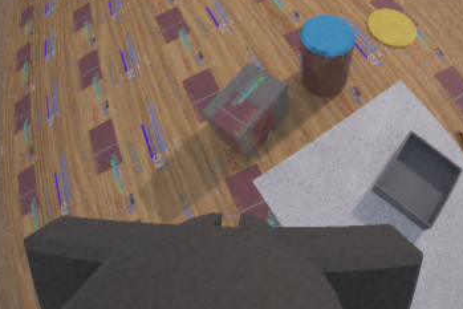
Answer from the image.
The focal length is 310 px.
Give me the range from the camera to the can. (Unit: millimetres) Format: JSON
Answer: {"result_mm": 367}
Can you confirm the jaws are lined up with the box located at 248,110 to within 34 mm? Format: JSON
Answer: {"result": false}
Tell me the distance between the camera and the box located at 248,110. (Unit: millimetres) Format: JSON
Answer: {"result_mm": 387}
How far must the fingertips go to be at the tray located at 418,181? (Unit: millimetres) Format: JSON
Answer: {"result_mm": 337}
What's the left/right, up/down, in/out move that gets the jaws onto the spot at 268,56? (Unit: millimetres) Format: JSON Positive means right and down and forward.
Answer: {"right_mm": 42, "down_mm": -147, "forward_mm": 364}
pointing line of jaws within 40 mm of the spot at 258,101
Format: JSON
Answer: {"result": false}
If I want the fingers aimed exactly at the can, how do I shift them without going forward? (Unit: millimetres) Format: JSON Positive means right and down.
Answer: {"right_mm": 105, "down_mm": -127}
